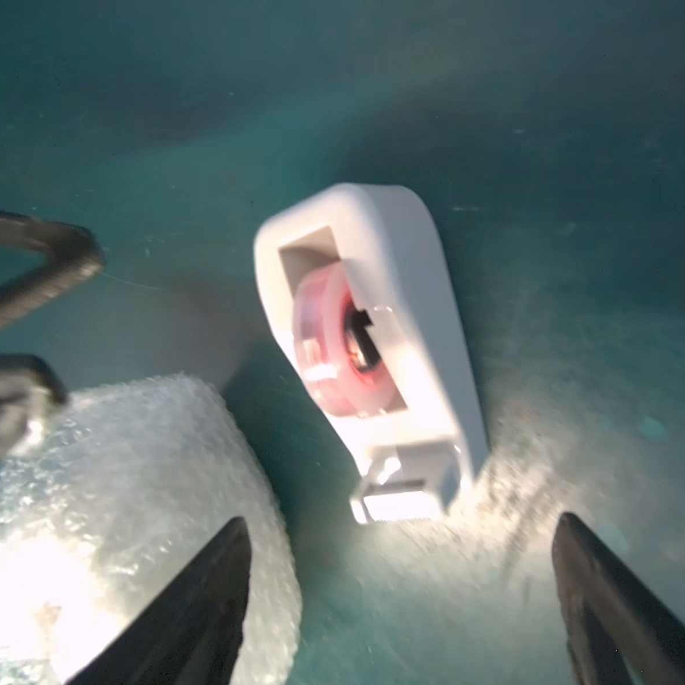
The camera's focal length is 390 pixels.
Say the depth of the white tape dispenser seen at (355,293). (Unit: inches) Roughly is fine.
5 inches
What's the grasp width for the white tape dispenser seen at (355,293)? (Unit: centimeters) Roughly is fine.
7 centimeters
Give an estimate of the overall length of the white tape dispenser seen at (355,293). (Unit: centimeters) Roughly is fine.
11 centimeters
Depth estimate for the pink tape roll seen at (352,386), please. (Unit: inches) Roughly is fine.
5 inches
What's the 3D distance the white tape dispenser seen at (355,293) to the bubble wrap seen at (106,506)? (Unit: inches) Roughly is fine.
5 inches
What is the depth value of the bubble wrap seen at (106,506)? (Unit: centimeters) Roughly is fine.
15 centimeters
